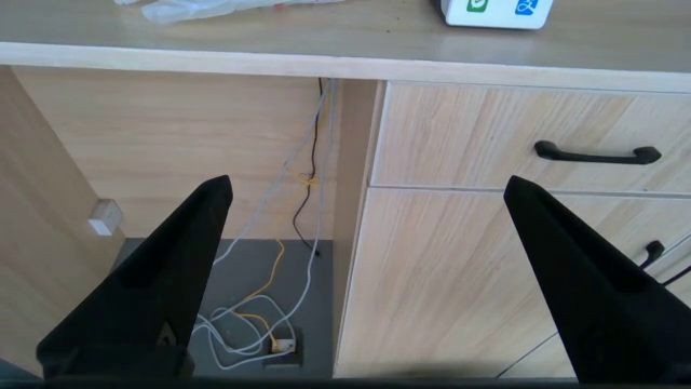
Question: From where the camera sits, does the point at (48, 27) lie nearer than the point at (112, 333)?
Answer: nope

Question: From where the camera sits, does the point at (455, 49) lie nearer than the point at (283, 305)?
Answer: yep

Question: From where the camera sits, does the point at (592, 262) lie nearer than the point at (329, 357)?
Answer: yep

